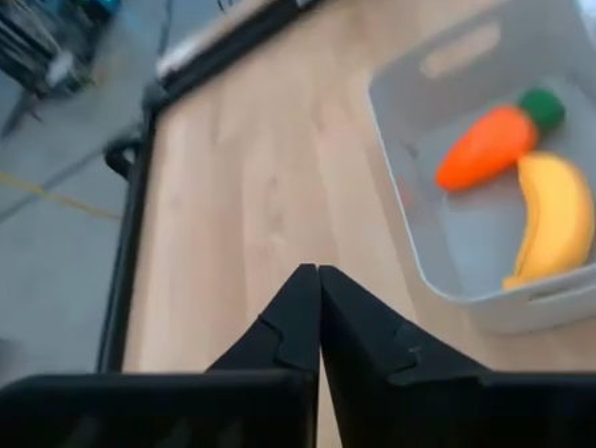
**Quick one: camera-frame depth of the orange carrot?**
Close to 28.3 cm.

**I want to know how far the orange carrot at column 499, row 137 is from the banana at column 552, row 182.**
Close to 4.8 cm.

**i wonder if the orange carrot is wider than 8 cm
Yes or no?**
no

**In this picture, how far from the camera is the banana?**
It's about 25.1 cm away.

